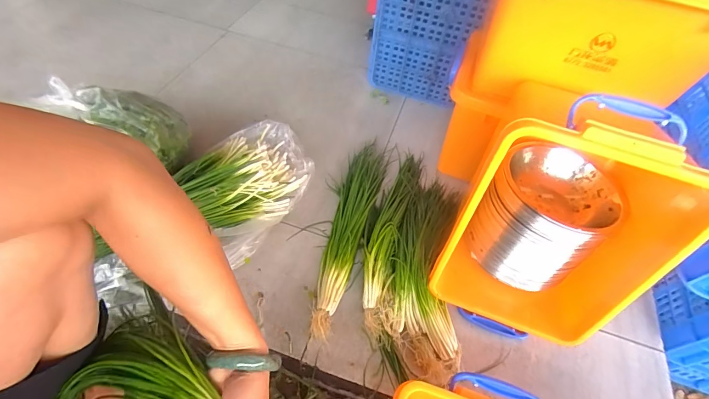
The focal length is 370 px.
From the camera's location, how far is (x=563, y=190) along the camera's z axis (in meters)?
0.635

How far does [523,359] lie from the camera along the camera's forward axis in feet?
2.027

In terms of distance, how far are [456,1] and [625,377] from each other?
2.617 feet

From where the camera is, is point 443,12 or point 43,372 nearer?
point 43,372

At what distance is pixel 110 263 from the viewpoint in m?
0.553

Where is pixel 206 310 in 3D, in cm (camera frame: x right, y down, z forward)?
(-13.5, 10.1, 33.4)

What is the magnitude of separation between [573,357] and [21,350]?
28.69 inches

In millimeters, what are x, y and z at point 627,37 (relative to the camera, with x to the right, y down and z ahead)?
(387, -229, 519)

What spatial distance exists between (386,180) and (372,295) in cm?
27.0

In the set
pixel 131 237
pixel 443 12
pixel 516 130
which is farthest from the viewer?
pixel 443 12

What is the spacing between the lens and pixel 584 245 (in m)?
0.545

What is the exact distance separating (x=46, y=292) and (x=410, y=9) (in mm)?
858

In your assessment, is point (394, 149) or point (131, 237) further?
point (394, 149)

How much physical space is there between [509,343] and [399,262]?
23.2cm

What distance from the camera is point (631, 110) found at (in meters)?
0.429

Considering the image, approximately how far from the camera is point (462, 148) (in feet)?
2.562

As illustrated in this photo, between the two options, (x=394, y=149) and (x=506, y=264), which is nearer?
(x=506, y=264)

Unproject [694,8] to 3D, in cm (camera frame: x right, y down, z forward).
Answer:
(43.4, -24.4, 46.8)

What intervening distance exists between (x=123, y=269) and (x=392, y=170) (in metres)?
0.544

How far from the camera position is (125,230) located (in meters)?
0.275

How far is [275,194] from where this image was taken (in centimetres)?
69.1

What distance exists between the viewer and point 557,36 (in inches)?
21.61

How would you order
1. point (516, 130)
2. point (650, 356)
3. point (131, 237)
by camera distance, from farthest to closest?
point (650, 356) → point (516, 130) → point (131, 237)
